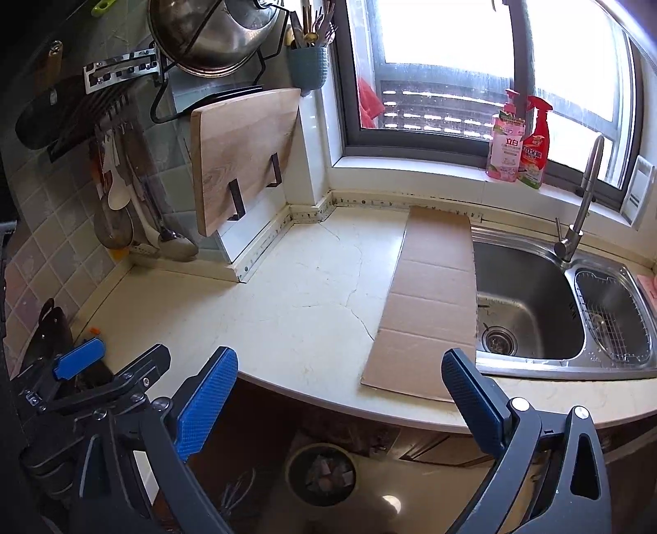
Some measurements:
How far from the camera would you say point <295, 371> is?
405 mm
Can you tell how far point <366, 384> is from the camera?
375 mm
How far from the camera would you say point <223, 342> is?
453 mm
